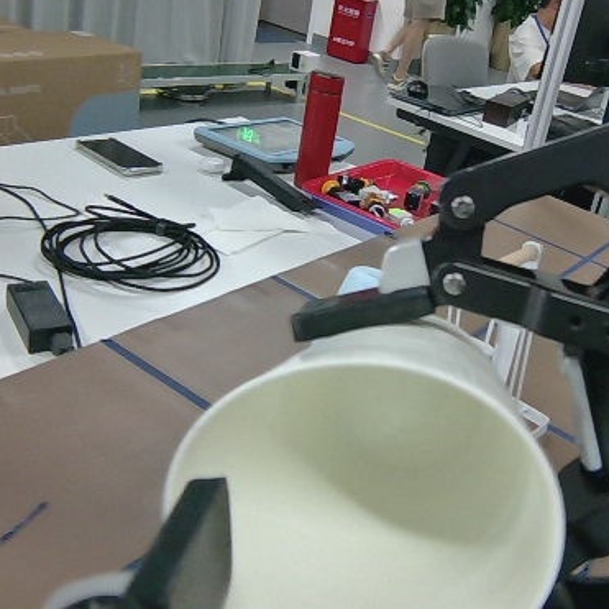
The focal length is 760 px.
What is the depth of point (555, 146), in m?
0.193
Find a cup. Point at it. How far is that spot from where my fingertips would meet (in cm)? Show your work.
Where the fingertips would meet: pixel (470, 491), depth ≈ 16.0 cm
Cup: pixel (383, 468), depth ≈ 20.0 cm
Ahead = object depth − fingertip depth = 20.0 − 16.0 = 4.0 cm
Right of the fingertips ≈ -2.0 cm
Down from the fingertips ≈ 0.8 cm
Distance = √(ahead² + right² + down²) = √(4.0² + (-2.0)² + 0.8²) = 4.5 cm
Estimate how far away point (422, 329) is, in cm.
20.2
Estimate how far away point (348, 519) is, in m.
0.195
